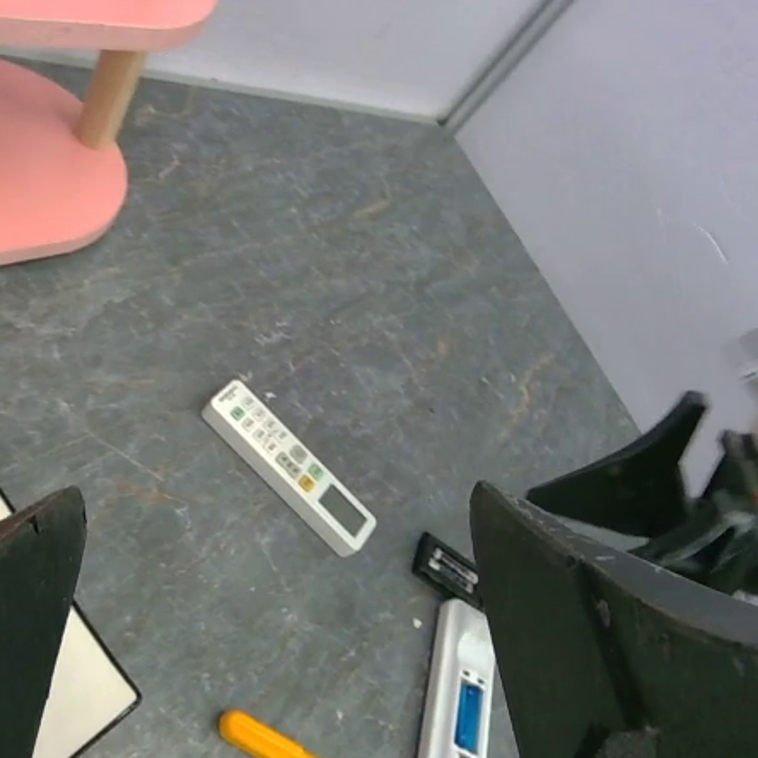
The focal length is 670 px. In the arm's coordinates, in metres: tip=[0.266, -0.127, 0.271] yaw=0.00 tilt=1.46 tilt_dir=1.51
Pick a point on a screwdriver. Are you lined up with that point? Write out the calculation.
Screwdriver: pixel (241, 729)
Where the gripper would land, going straight down: (33, 695)
Error right in the image ≈ 0.114 m
Error up in the image ≈ -0.011 m
Image right, in the arm's axes = (cos(yaw), sin(yaw)) = (cos(0.00), sin(0.00)) = (1.000, 0.000)
Image up, in the arm's axes = (-sin(yaw), cos(yaw)) = (0.000, 1.000)
Move = error right × image right + error up × image up = 0.114 × (1.000, 0.000) + (-0.011) × (0.000, 1.000) = (0.114, -0.011) m
Goal = tip + move = (0.266, -0.127) + (0.114, -0.011) = (0.380, -0.138) m
Length of the move = √(0.114² + (-0.011)²) = 0.115 m
Lined up (within 0.02 m)? 0.115 ≥ 0.02, so no
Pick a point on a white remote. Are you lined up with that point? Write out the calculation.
White remote: pixel (244, 422)
Where the gripper would land, going straight down: (33, 695)
Error right in the image ≈ 0.107 m
Error up in the image ≈ 0.186 m
Image right, in the arm's axes = (cos(yaw), sin(yaw)) = (cos(0.00), sin(0.00)) = (1.000, 0.000)
Image up, in the arm's axes = (-sin(yaw), cos(yaw)) = (0.000, 1.000)
Move = error right × image right + error up × image up = 0.107 × (1.000, 0.000) + 0.186 × (0.000, 1.000) = (0.107, 0.186) m
Goal = tip + move = (0.266, -0.127) + (0.107, 0.186) = (0.373, 0.059) m
Length of the move = √(0.107² + 0.186²) = 0.215 m
Lined up (within 0.02 m)? 0.215 ≥ 0.02, so no
